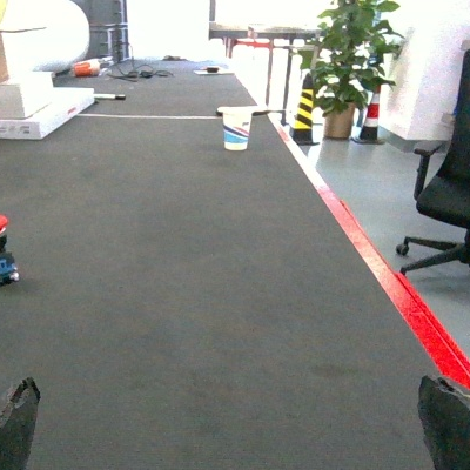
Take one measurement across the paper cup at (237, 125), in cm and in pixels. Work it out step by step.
Actual span ≈ 9.1 cm
Edges: (237, 108), (237, 149)
Span in the image = 149 − 108 = 41 px
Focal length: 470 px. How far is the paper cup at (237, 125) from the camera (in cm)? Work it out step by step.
Distance from the camera = focal length × actual span ÷ span in the image = 470 × 9.1 ÷ 41 = 104.3 cm
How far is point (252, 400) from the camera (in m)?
0.403
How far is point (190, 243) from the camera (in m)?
0.679
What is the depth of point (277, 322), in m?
0.507
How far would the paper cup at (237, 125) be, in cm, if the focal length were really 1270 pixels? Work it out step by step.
Distance from the camera = focal length × actual span ÷ span in the image = 1270 × 9.1 ÷ 41 = 281.9 cm
